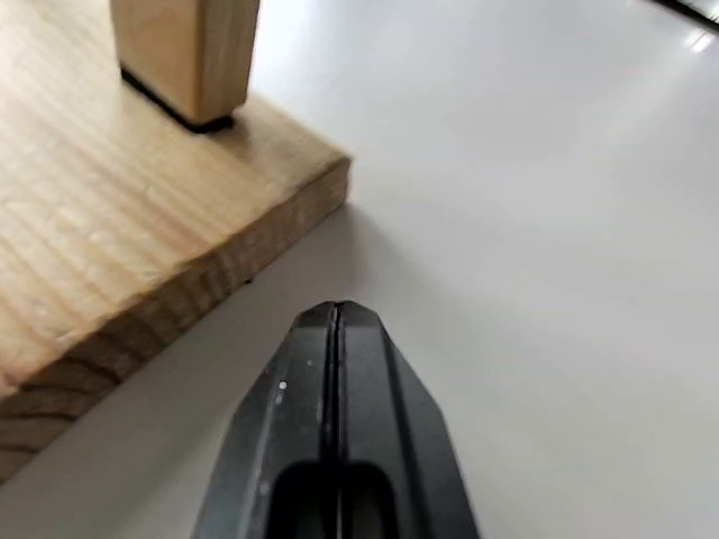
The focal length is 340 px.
So how far away from us is point (64, 93) in this picture?
about 4.2 inches
What's the range from the camera to point (30, 434)?
about 3.0 inches
For this image, determine the depth of point (128, 231).
about 3.4 inches
